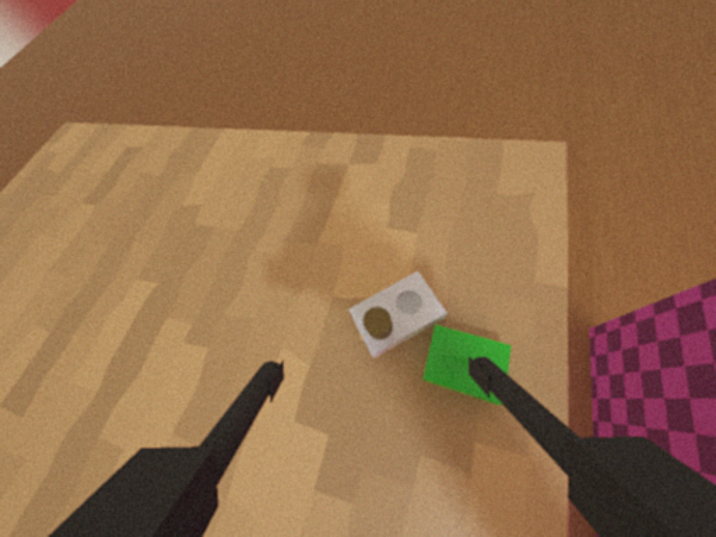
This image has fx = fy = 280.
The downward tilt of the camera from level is 63 deg.
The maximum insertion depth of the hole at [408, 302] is 10 mm.
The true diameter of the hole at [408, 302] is 25 mm.
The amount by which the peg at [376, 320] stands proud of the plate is 24 mm.
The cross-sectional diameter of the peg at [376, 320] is 25 mm.
